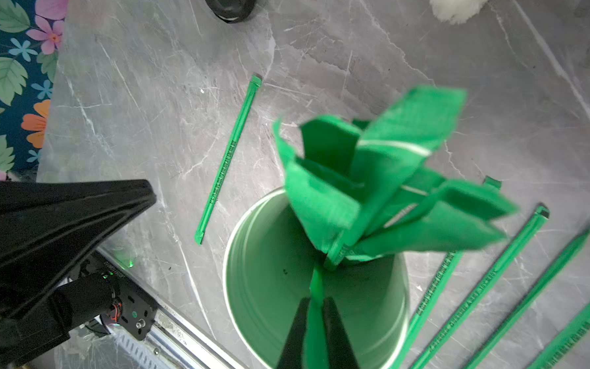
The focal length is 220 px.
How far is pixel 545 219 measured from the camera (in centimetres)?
19.2

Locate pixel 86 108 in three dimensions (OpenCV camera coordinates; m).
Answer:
(-0.346, -0.118, 0.397)

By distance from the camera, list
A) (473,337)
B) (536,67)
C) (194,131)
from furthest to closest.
1. (194,131)
2. (473,337)
3. (536,67)

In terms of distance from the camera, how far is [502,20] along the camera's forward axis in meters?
0.19

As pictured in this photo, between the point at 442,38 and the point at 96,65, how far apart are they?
1.627 ft

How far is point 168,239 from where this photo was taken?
1.182 ft

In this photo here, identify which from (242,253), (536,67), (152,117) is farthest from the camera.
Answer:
(152,117)

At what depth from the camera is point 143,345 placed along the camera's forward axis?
393 millimetres

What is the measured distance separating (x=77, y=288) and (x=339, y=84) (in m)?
0.46

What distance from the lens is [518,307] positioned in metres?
0.20

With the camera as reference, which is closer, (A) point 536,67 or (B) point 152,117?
(A) point 536,67

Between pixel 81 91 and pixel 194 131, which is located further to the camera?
pixel 81 91

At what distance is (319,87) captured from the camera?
25.7 cm

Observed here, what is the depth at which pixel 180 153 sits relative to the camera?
1.106ft

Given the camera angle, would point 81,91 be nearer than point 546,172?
No

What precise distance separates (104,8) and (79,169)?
0.25 m

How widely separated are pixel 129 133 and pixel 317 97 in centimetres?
30.8

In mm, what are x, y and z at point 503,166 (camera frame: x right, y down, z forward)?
(204, -16, 201)

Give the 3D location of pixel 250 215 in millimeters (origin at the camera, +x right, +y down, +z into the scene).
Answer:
(-24, 16, 129)

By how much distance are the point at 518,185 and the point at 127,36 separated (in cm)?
53.4

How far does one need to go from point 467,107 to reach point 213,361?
459mm

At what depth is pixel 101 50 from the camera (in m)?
0.37

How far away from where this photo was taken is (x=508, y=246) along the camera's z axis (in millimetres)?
205
